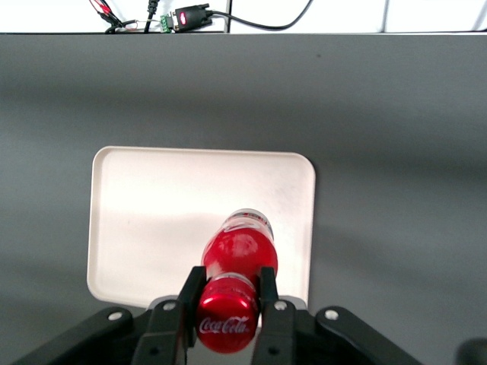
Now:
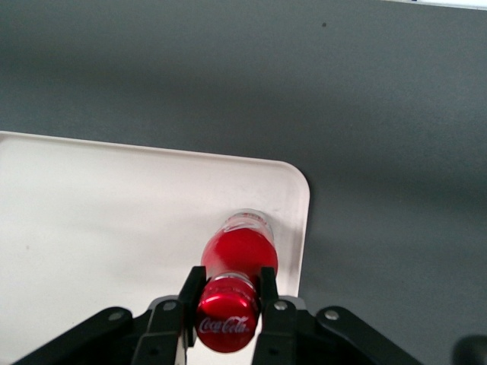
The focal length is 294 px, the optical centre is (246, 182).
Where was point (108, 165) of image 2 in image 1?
[177, 163]
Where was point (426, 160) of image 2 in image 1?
[399, 145]
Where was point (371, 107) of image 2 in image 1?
[357, 111]
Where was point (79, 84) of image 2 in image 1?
[155, 110]
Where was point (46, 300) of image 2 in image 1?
[142, 256]
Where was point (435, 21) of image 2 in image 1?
[401, 45]
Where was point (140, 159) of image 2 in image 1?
[198, 158]
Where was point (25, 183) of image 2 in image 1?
[124, 179]
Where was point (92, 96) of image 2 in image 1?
[164, 118]
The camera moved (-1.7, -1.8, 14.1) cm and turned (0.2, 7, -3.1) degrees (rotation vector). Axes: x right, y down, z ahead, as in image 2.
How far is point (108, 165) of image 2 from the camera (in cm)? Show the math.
Same point in image 1: (177, 163)
Lens distortion: small
Without the rotation = (177, 163) rotated by (-0.2, -7, 3.1) degrees = (139, 159)
Shift in x = 139 − 108 = 31 px
Pixels from centre = 139 − 246 = -107 px
Depth = (focal length × move right − pixels from centre × move ahead) / shift = (294 × (-1.7) − (-107) × 14.1) / 31 = (-499.8 − (-1508.7)) / 31 = 1008.9 / 31 = 32.5 cm
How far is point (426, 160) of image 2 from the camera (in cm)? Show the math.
Same point in image 1: (399, 145)
Lens distortion: small
Without the rotation = (399, 145) rotated by (-0.2, -7, 3.1) degrees = (357, 155)
Shift in x = 357 − 426 = -69 px
Pixels from centre = 357 − 246 = 111 px
Depth = (focal length × move right − pixels from centre × move ahead) / shift = (294 × (-1.7) − 111 × 14.1) / (-69) = (-499.8 − 1565.1) / (-69) = -2064.9 / (-69) = 29.9 cm
